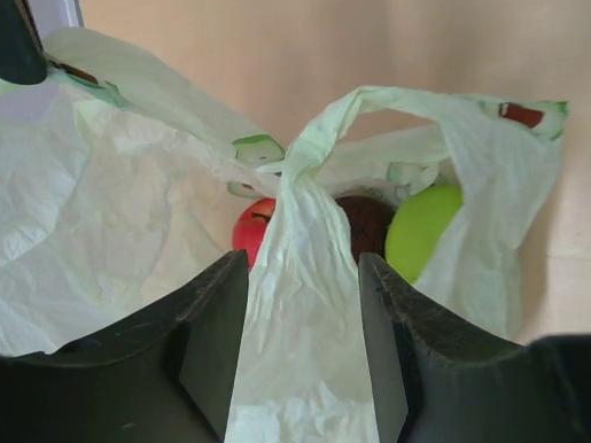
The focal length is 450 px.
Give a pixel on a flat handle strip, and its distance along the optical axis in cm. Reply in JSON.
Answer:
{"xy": [310, 155], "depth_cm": 21.8}

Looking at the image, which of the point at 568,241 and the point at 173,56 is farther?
the point at 173,56

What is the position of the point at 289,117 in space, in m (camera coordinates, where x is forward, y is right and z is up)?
(0.410, -0.005, 0.095)

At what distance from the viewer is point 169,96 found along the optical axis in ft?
0.704

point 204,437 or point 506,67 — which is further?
point 506,67

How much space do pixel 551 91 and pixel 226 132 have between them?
20.9 centimetres

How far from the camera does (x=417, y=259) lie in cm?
31.6

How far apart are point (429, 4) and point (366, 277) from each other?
256 millimetres

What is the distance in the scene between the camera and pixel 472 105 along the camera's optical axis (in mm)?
202

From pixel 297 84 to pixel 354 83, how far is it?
2.25 inches

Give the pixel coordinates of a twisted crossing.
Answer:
(289, 163)

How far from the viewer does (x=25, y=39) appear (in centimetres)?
15.2

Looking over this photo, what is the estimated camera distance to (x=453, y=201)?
0.305m

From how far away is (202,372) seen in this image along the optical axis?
0.096 metres

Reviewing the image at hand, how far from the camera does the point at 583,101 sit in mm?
268

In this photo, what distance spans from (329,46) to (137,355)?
344 millimetres

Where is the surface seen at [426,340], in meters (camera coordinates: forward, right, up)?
(0.076, 0.022, -0.020)

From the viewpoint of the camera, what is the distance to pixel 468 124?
204 millimetres

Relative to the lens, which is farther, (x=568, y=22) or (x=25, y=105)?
(x=25, y=105)
